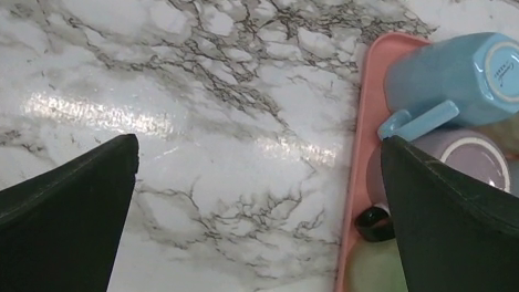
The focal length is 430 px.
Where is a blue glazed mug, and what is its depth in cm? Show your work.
Position in the image: (468, 80)
Endpoints: (442, 42), (460, 125)
Size in the image = sqrt((460 - 442)^2 + (125 - 42)^2) = 85 px
Real size ≈ 6.9 cm
Distance = focal length * real size / size in the image = 430 * 6.9 / 85 = 34.9 cm
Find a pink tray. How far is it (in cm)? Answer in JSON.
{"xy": [390, 47], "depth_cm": 42.3}
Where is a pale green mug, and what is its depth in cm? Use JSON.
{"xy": [375, 282], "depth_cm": 33.2}
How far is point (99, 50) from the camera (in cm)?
34.7
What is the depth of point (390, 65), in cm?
41.8
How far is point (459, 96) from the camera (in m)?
0.332
